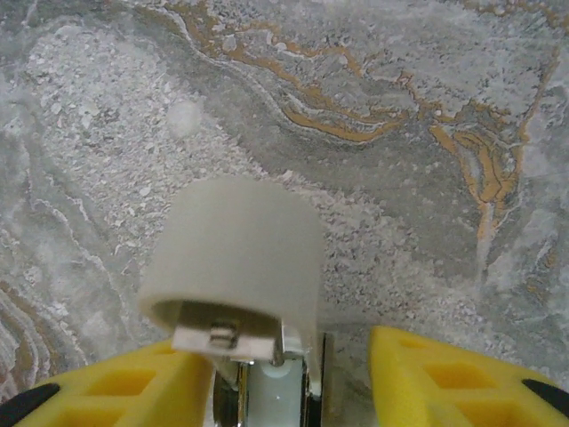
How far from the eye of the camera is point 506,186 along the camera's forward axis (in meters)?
0.098

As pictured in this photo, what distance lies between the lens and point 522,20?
3.98 inches

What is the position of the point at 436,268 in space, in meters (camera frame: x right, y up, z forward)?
(0.043, -0.016, 0.099)

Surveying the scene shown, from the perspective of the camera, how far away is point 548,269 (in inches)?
3.74

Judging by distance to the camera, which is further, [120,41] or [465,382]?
[120,41]

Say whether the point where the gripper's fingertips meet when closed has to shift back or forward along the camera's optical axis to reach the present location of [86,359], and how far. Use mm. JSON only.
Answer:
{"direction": "forward", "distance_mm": 18}

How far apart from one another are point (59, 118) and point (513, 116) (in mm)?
146

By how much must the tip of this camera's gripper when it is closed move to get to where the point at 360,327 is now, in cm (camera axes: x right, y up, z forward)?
(2.1, 0.2, 0.7)

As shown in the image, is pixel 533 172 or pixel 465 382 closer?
pixel 465 382

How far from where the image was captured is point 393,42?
0.347 ft

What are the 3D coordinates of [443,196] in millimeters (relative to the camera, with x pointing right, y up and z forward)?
(46, 5, 100)

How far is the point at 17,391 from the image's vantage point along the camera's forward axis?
0.374ft

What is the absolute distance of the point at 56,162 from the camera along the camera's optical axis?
4.67 inches

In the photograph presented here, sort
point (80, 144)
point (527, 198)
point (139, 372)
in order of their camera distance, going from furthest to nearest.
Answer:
point (80, 144)
point (527, 198)
point (139, 372)

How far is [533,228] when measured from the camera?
0.316ft

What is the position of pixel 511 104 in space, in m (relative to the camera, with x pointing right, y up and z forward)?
(0.065, 0.032, 0.100)

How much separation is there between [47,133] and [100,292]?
59mm

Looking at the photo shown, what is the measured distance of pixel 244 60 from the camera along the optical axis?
0.368 ft

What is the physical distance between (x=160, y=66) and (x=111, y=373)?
0.094 meters

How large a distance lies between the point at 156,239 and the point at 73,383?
0.052 m

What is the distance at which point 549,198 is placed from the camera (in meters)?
0.096

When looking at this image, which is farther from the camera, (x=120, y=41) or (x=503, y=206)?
(x=120, y=41)

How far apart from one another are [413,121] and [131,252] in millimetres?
97

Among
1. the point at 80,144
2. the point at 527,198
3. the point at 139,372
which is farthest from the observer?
the point at 80,144

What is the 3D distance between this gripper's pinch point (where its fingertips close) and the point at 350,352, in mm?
20

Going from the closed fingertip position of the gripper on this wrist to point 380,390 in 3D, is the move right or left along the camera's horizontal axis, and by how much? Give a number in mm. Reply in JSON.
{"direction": "right", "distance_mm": 22}

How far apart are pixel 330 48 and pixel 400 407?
100 millimetres
